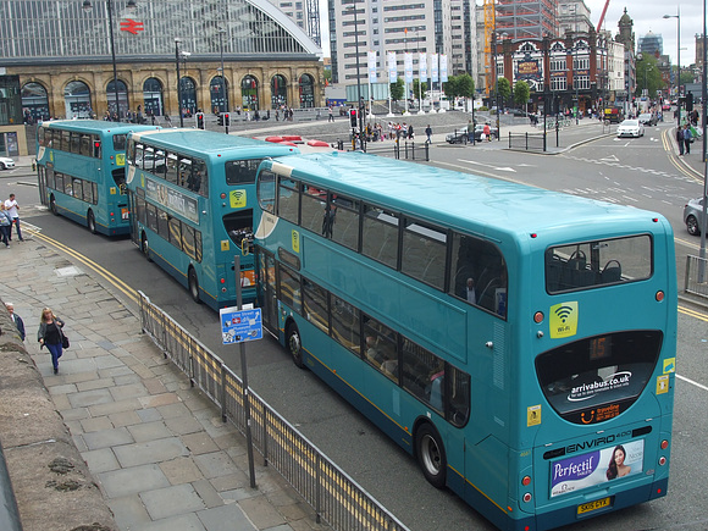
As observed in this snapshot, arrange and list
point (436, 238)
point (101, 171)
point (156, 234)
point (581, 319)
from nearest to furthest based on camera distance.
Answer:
point (581, 319)
point (436, 238)
point (156, 234)
point (101, 171)

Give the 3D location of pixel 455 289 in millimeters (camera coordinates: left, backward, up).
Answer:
(-1235, -9707, -296)

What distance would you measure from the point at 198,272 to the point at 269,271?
12.9 ft

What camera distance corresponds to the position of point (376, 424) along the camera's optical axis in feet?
41.1

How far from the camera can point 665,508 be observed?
10.1m

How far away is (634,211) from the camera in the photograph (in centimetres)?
943

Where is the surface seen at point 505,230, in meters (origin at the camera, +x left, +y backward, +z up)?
(-1.65, -8.72, 0.39)

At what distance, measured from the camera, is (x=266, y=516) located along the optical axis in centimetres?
1006

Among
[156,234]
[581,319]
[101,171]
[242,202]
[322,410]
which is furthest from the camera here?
[101,171]

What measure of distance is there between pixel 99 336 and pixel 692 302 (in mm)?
14151

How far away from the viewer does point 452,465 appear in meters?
10.2

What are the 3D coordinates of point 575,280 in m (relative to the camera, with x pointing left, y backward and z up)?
(-2.40, -8.69, -0.16)

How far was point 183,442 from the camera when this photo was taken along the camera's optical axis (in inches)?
488

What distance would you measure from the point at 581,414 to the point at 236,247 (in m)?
11.6

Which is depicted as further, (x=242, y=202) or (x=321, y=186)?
(x=242, y=202)

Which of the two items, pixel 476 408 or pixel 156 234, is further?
pixel 156 234

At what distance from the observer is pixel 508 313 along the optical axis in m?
8.58

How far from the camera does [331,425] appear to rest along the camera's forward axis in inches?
520

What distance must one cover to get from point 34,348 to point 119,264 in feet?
28.2

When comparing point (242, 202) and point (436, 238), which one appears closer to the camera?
point (436, 238)

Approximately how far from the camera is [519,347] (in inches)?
334

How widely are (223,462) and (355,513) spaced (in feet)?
10.9

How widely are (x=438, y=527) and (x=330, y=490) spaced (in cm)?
146
